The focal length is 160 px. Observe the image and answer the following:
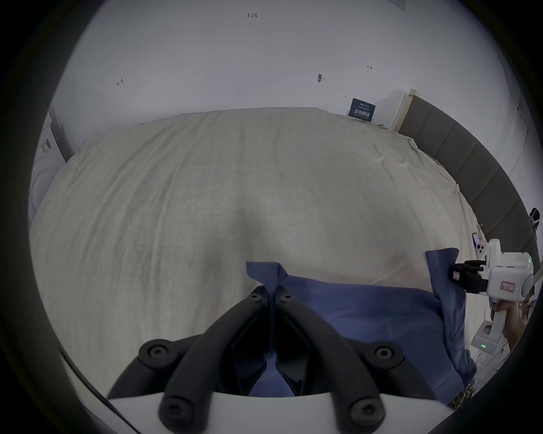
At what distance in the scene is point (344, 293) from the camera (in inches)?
6.32

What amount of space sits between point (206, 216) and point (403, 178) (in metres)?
0.52

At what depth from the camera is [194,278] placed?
169 millimetres

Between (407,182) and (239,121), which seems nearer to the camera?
(407,182)

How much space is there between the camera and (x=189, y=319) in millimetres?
140

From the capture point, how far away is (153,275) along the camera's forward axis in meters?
0.16

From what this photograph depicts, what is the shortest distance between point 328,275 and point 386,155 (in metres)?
0.49

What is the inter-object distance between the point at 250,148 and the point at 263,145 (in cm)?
3.4

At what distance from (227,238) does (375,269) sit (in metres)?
0.22

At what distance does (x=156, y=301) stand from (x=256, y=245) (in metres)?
0.15

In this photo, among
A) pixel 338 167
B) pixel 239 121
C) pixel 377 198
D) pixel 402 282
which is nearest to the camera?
pixel 402 282

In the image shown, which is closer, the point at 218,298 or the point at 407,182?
the point at 218,298

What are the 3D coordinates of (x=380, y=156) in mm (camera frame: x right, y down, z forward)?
(351, -198, 418)

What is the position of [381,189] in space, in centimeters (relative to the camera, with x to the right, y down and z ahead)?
(25.6, -6.6, 31.3)

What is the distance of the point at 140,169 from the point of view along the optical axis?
0.28m

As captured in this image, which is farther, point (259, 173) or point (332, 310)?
point (259, 173)

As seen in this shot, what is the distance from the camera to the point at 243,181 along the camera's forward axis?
0.28 metres

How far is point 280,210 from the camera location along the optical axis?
244 millimetres

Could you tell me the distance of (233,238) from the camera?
207 millimetres

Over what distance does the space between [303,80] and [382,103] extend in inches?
20.79

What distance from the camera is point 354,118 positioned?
2.308 ft

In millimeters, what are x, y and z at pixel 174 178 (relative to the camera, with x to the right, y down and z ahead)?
(-187, -75, 266)

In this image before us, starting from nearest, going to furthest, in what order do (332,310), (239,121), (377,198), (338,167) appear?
1. (332,310)
2. (377,198)
3. (338,167)
4. (239,121)
